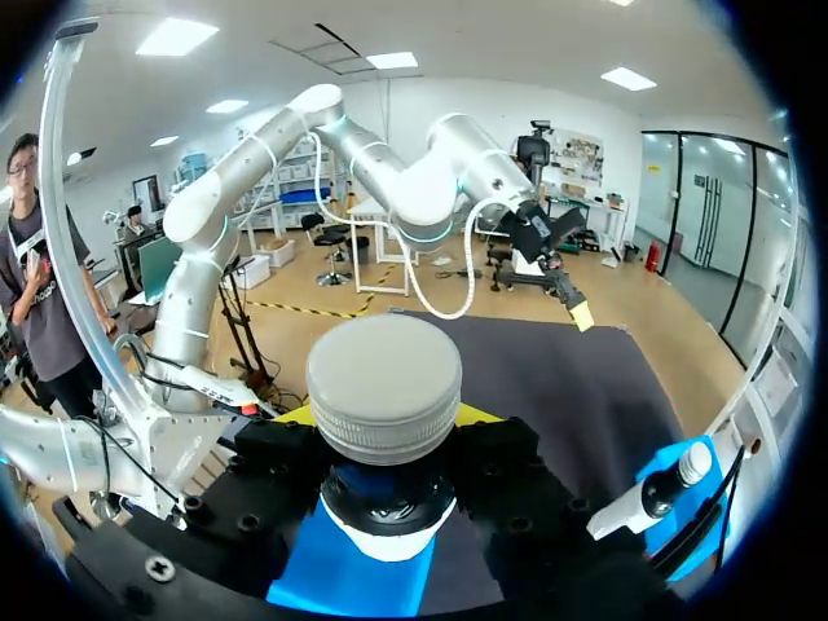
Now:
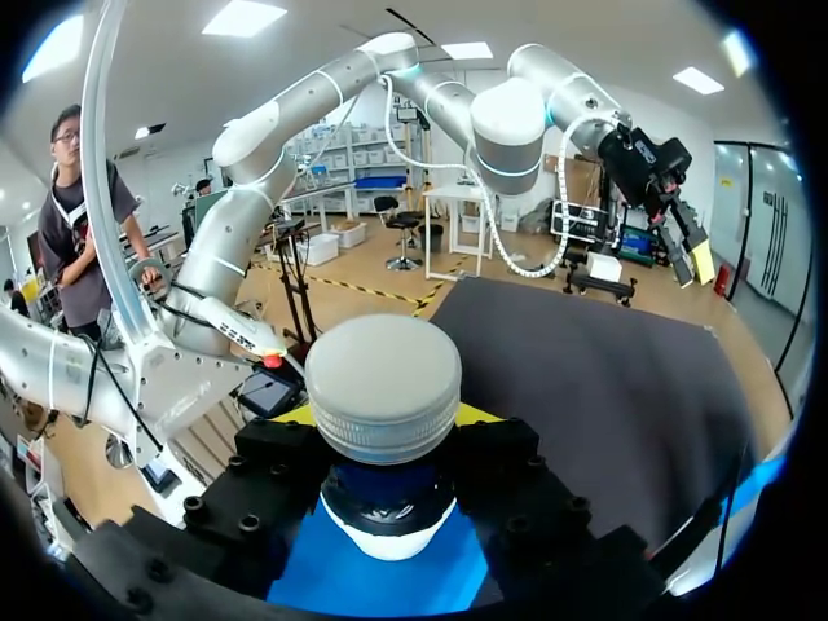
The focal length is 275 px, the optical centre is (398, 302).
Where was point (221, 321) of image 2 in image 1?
[203, 385]
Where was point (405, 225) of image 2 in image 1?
[332, 242]
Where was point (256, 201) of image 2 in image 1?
[209, 270]
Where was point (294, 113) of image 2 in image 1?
[233, 183]
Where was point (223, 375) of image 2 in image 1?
[210, 428]
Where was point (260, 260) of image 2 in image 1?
hidden
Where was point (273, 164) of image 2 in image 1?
[219, 235]
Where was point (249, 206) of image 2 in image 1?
[203, 276]
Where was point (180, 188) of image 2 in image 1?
[111, 215]
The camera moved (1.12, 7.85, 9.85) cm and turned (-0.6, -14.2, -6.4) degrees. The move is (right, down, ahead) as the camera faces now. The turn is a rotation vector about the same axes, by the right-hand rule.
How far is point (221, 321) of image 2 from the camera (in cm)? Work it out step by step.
Same point in image 1: (203, 385)
Lens distortion: too large to triangulate
Estimated depth ≈ 34.7 cm
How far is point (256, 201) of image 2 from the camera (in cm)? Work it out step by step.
Same point in image 1: (209, 270)
Lens distortion: too large to triangulate
Estimated depth ≈ 41.5 cm
